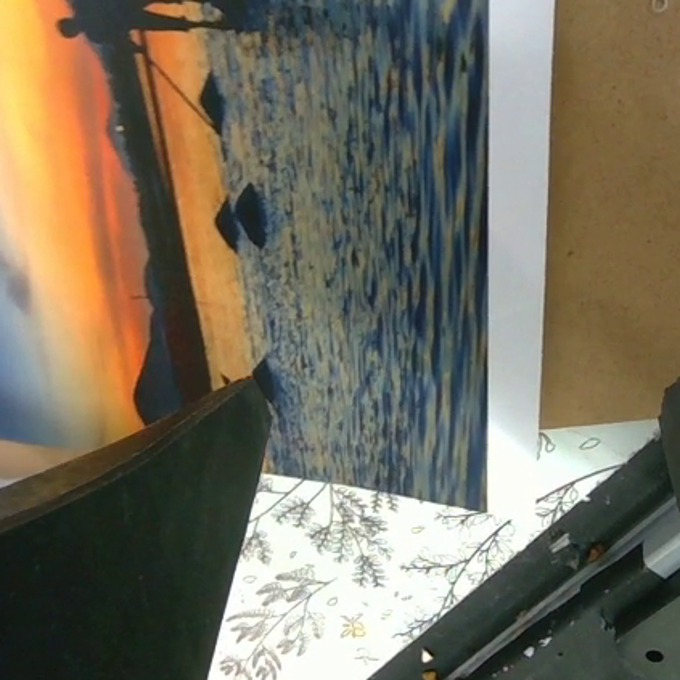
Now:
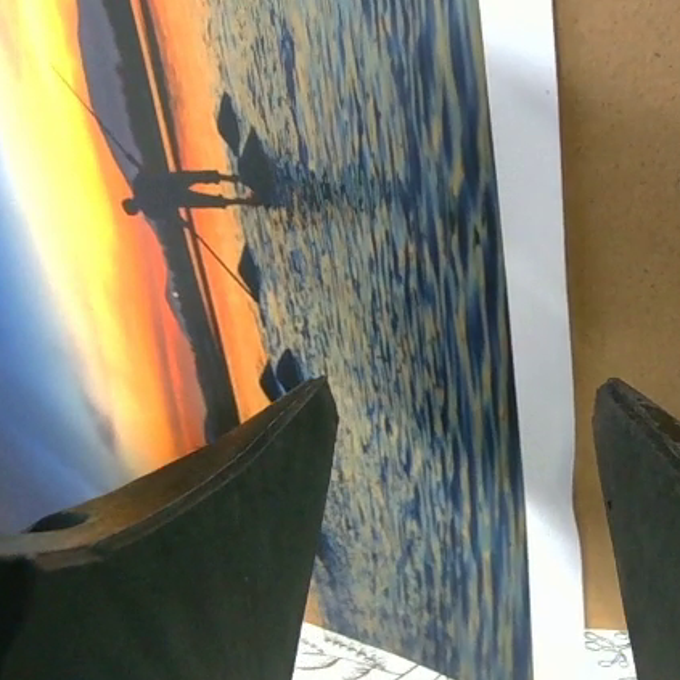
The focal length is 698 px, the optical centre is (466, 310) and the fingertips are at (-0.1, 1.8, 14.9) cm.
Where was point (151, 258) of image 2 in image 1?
[92, 87]
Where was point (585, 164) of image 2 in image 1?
out of view
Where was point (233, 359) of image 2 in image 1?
[185, 198]
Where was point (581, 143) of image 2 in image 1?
out of view
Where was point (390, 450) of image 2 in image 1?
[355, 283]
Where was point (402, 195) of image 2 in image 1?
[389, 21]
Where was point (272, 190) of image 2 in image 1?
[245, 13]
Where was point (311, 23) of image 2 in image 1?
out of view
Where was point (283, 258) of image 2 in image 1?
[253, 86]
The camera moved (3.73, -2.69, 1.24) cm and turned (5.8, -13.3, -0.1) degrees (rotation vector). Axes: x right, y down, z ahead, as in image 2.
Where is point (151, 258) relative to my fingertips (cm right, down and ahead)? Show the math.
Match in image 1: (92, 87)
Lens distortion: small
Without the rotation = (92, 87) rotated by (-5.8, 13.3, 0.1) degrees = (287, 178)
Parallax in x = 287 - 151 = 136 px
Pixels from centre = 287 - 466 = -179 px
Depth = (focal length * move right - pixels from centre * move ahead) / parallax = (698 * 3.73 - (-179) * 1.24) / 136 = (2603.54 - (-221.96)) / 136 = 2825.5 / 136 = 20.8 cm
Right of the camera = (x - centre x) * depth / focal length = (151 - 466) * 20.8 / 698 = -9.4 cm
Down from the camera = (y - centre y) * depth / focal length = (258 - 310) * 20.8 / 698 = -1.5 cm
From the fingertips = (right, down, depth) - fingertips = (-9.4, -1.5, 20.8) - (-0.1, 1.8, 14.9) = (-9.3, -3.3, 5.9) cm
Would closing now pinch that exact spot? no
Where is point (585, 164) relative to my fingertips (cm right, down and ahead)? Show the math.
Match in image 1: out of view, so can't triangulate
Estimated depth ~ 14.7 cm
Right of the camera = (x - centre x) * depth / focal length = (585 - 466) * 14.7 / 698 = 2.5 cm
Down from the camera = (y - centre y) * depth / focal length = (164 - 310) * 14.7 / 698 = -3.1 cm
From the fingertips = (right, down, depth) - fingertips = (2.5, -3.1, 14.7) - (-0.1, 1.8, 14.9) = (2.6, -4.9, -0.2) cm
Would closing now pinch that exact spot? no
